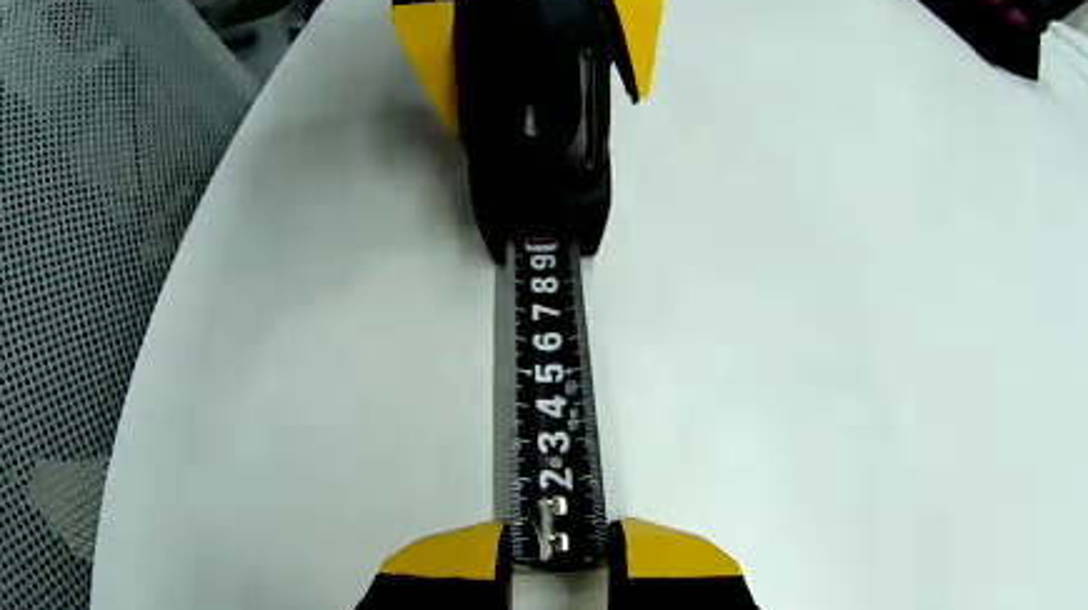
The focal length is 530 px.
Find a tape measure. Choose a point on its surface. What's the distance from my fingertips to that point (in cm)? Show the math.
Where the fingertips would meet: pixel (575, 502), depth: about 12.5 cm
Tape measure: pixel (559, 523), depth: about 11.4 cm
Forward = object depth - fingertip depth = 11.4 - 12.5 = -1.1 cm
Right of the fingertips: about -0.4 cm
Down from the fingertips: about 0.0 cm
Straight-line distance = sqrt(forward^2 + right^2 + down^2) = sqrt((-1.1)^2 + (-0.4)^2 + 0.0^2) = 1.2 cm
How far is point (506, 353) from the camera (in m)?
0.152
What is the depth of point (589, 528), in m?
0.114
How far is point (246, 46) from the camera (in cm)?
115.4
